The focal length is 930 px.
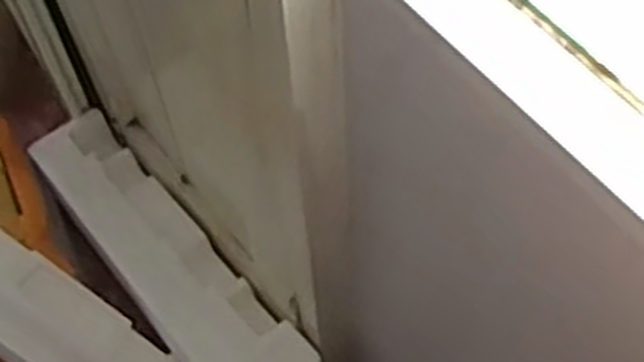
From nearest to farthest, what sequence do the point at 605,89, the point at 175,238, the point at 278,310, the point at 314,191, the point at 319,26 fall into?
1. the point at 605,89
2. the point at 319,26
3. the point at 314,191
4. the point at 278,310
5. the point at 175,238

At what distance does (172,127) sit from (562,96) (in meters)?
0.864

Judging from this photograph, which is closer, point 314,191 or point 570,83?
point 570,83

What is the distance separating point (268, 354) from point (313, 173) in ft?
1.406

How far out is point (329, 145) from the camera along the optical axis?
2.510 feet

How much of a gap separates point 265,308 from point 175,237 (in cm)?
19.8

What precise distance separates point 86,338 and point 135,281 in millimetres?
118

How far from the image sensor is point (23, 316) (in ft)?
4.041

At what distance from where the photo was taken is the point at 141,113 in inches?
53.34

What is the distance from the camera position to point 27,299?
1.208 metres

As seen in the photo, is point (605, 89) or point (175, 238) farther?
point (175, 238)

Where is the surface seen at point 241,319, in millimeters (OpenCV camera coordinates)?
(-104, 180, 1200)

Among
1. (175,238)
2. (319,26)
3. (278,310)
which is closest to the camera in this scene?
(319,26)

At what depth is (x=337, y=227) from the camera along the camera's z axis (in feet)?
2.852

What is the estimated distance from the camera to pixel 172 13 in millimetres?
1189

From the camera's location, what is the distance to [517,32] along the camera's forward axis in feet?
1.765

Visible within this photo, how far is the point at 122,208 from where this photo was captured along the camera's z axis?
4.547 ft

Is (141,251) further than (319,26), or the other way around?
(141,251)

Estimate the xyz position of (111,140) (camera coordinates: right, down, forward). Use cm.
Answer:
(-32.2, -6.1, 143.8)

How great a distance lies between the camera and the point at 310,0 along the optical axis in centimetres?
62.1

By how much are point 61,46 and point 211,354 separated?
1.604 feet

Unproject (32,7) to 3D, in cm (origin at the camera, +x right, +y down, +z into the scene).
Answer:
(-38.9, -23.3, 127.6)

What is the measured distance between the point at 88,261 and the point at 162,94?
29.6cm
